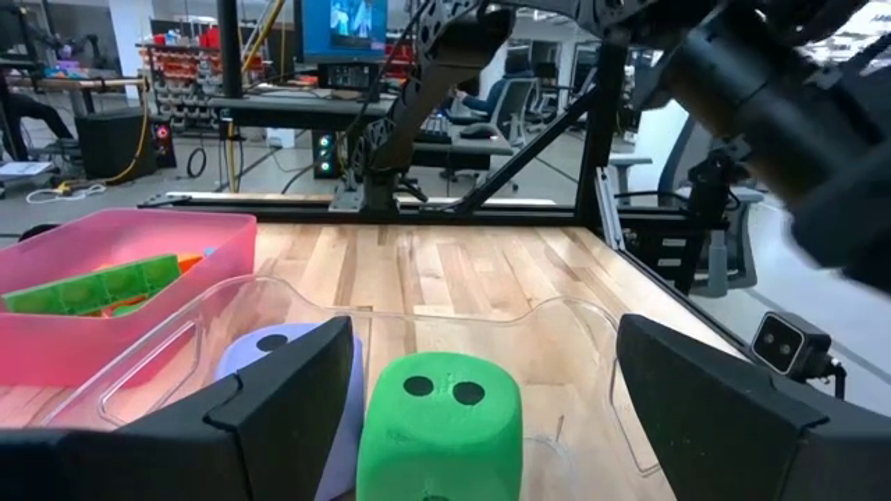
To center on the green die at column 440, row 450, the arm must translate left.
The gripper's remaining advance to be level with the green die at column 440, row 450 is 0.065 m.
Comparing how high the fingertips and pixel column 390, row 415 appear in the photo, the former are higher.
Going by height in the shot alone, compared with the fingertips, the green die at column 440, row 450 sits lower.
